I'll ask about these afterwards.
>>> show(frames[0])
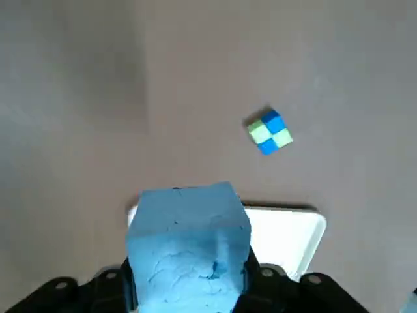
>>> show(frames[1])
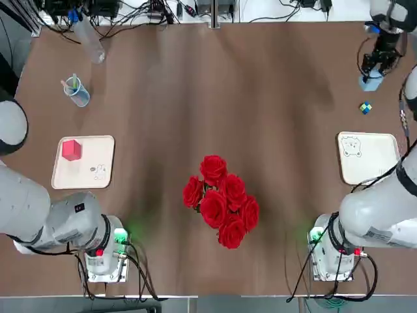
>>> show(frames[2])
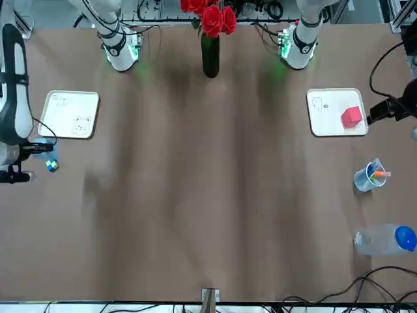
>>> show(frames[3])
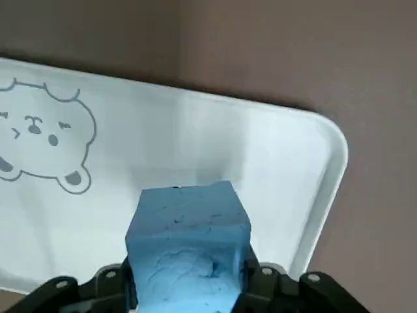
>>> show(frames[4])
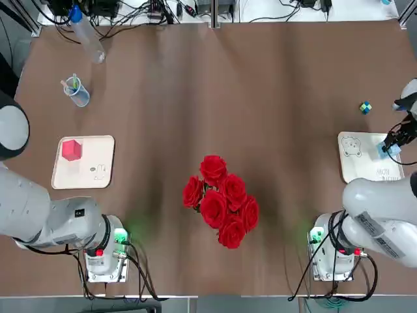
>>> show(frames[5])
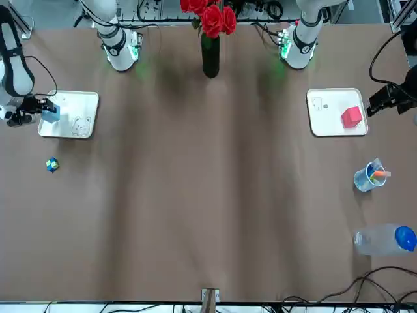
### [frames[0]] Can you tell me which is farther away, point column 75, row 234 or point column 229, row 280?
point column 75, row 234

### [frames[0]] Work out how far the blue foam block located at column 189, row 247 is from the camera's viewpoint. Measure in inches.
5.0

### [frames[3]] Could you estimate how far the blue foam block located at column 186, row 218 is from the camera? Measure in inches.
5.4

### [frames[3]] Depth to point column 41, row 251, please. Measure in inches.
9.3

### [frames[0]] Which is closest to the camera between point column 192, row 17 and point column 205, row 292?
point column 205, row 292

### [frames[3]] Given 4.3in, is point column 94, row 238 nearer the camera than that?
No.

